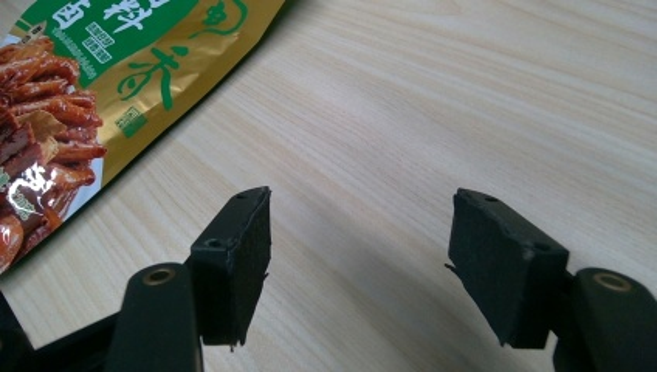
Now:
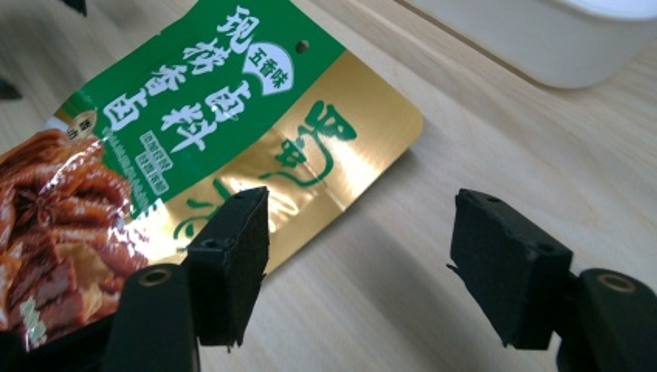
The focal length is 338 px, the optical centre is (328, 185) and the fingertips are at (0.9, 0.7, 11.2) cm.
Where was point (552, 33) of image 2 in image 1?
out of view
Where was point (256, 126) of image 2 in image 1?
[185, 5]
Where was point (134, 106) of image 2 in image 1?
[78, 8]
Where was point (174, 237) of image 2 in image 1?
[118, 91]
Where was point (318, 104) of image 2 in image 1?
out of view
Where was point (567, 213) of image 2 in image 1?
[438, 9]
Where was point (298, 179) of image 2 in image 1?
[220, 30]
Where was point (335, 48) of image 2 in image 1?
out of view
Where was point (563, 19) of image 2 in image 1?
out of view
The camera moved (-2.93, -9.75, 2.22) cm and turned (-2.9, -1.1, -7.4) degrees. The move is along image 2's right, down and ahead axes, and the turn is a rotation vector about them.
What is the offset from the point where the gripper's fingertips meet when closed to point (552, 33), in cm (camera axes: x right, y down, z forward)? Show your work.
In image 1: out of view, so can't triangulate
Estimated depth ≈ 12.5 cm
Right of the camera = (x - centre x) × depth / focal length = (552 - 328) × 12.5 / 338 = 8.3 cm
Down from the camera = (y - centre y) × depth / focal length = (33 - 185) × 12.5 / 338 = -5.6 cm
From the fingertips = (right, down, depth) - fingertips = (8.3, -5.6, 12.5) - (0.9, 0.7, 11.2) = (7.4, -6.3, 1.3) cm
Would the fingertips close on that exact spot? no
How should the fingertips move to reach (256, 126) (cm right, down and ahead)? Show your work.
In image 1: (185, 5)
Lens distortion: small
Corrected for the turn = (185, 5) rotated by (2.9, 1.1, 7.4) degrees = (214, -33)
Shift in y = -33 - 126 = -159 px
Pixels from centre = -33 - 185 = -218 px
Depth = (focal length × move down - pixels from centre × move ahead) / shift = (338 × (-9.75) - (-218) × 2.22) / (-159) = (-3295.5 - (-483.96)) / (-159) = -2811.54 / (-159) = 17.7 cm
Right of the camera = (x - centre x) × depth / focal length = (256 - 328) × 17.7 / 338 = -3.8 cm
Down from the camera = (y - centre y) × depth / focal length = (126 - 185) × 17.7 / 338 = -3.1 cm
From the fingertips = (right, down, depth) - fingertips = (-3.8, -3.1, 17.7) - (0.9, 0.7, 11.2) = (-4.7, -3.8, 6.5) cm
Would the fingertips close on that exact spot? no
